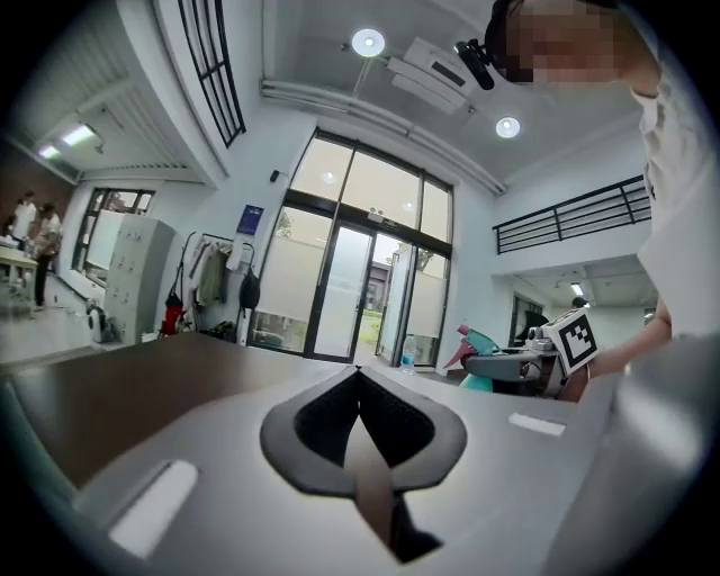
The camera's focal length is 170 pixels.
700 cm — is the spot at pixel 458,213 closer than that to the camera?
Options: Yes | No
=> Yes
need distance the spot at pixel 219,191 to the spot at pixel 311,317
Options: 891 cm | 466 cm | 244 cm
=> 244 cm
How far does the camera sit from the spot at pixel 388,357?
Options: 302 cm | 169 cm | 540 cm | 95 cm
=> 302 cm
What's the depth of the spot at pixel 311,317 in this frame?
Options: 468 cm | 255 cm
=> 255 cm
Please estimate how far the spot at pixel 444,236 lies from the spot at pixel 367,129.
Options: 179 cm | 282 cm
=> 282 cm
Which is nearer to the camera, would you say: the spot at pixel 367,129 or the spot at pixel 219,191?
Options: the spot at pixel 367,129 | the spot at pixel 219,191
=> the spot at pixel 219,191
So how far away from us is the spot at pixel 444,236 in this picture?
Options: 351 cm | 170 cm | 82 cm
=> 351 cm
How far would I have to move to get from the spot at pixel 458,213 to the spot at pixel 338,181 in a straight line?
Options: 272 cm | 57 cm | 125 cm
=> 272 cm
